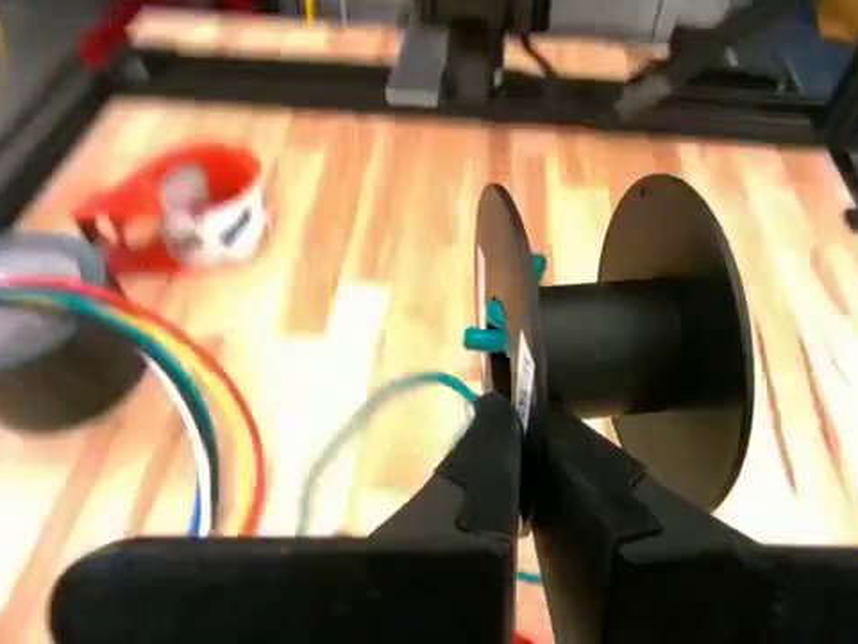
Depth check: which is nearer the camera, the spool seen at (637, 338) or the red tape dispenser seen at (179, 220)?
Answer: The spool
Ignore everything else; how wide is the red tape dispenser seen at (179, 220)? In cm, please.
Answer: 8.7 cm
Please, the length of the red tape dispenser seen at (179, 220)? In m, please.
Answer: 0.127 m
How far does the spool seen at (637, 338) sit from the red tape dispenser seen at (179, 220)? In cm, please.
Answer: 38.7 cm
